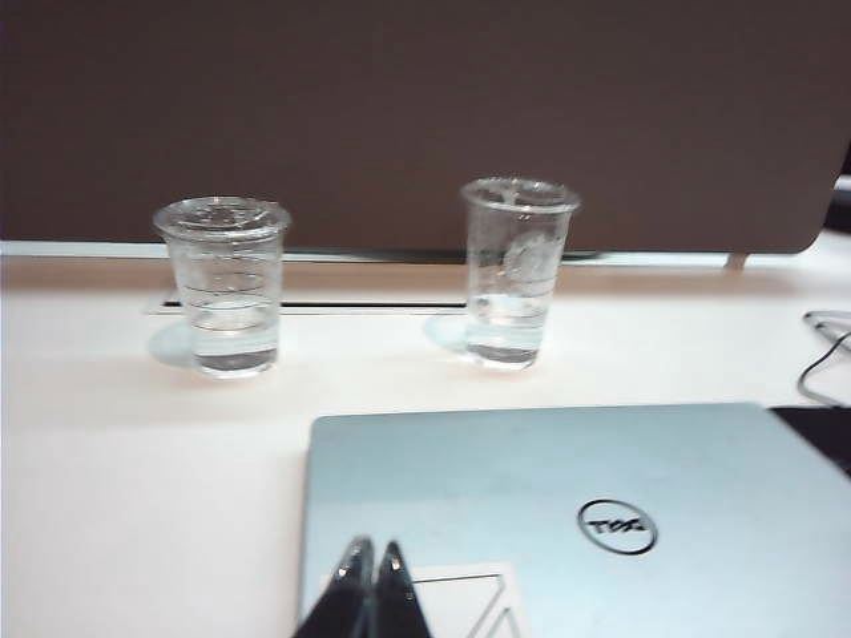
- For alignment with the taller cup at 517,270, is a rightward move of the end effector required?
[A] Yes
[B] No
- A
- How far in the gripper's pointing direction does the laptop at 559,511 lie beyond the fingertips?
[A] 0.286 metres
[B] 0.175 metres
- B
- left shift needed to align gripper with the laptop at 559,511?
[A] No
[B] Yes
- A
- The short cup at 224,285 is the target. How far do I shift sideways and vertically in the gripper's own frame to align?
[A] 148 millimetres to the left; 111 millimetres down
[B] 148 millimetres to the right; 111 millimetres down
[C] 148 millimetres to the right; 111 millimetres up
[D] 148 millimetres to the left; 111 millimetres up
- A
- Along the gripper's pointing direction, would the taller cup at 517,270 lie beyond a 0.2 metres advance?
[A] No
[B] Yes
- B
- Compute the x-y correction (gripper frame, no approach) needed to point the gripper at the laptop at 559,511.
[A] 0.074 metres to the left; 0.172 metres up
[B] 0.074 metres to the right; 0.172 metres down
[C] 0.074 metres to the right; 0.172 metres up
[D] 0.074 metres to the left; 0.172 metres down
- B
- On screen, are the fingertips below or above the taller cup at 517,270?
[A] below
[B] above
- A
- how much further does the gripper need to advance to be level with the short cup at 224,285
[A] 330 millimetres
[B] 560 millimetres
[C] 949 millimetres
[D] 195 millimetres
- A
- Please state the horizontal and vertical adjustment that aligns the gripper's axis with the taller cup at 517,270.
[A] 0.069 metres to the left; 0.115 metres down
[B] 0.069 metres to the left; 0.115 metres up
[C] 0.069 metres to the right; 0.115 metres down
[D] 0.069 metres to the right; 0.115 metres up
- C
